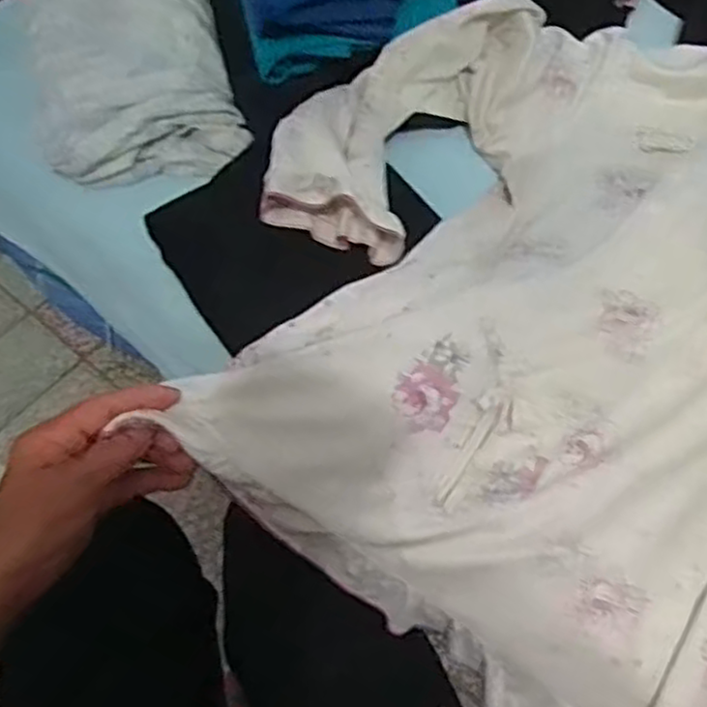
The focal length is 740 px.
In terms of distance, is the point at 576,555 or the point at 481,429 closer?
the point at 576,555

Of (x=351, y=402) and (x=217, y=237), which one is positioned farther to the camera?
(x=217, y=237)

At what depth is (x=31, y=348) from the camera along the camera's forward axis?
124.9 cm

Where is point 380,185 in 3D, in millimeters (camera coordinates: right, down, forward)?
(21, -127, 551)

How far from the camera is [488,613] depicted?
45.2 centimetres

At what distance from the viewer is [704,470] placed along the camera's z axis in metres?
0.44

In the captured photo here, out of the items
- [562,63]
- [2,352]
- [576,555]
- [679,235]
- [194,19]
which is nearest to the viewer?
[576,555]

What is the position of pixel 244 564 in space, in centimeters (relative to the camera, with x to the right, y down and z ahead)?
(-8.7, 17.1, 63.0)

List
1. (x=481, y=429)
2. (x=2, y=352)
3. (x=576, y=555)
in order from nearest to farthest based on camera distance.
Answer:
(x=576, y=555)
(x=481, y=429)
(x=2, y=352)

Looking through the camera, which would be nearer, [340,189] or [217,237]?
[340,189]

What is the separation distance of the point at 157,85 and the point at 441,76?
25.0cm

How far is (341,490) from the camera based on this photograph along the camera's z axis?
47.3 cm

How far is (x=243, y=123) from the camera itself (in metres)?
0.67

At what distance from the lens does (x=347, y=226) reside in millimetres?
523

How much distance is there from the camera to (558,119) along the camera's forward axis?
62.5cm

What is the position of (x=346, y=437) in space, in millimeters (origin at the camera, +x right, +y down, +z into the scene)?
(-3, 53, 475)

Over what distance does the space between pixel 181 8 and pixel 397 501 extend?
516mm

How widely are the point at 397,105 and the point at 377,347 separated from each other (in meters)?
0.25

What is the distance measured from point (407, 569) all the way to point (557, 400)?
14.5cm

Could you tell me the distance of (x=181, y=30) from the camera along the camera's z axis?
0.68 m

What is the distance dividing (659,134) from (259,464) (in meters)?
0.44

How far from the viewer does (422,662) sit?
0.67 meters

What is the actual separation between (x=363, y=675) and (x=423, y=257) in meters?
0.38
